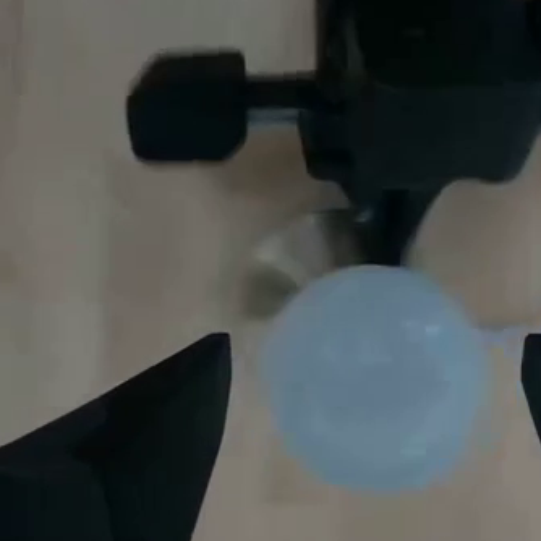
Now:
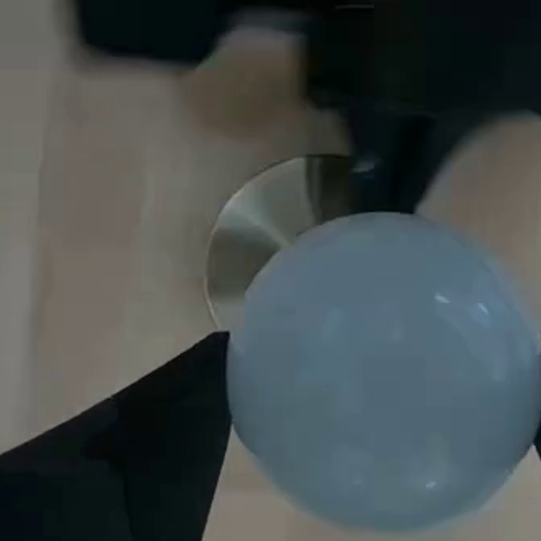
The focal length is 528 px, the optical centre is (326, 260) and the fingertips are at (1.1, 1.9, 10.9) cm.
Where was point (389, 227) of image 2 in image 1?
[376, 279]
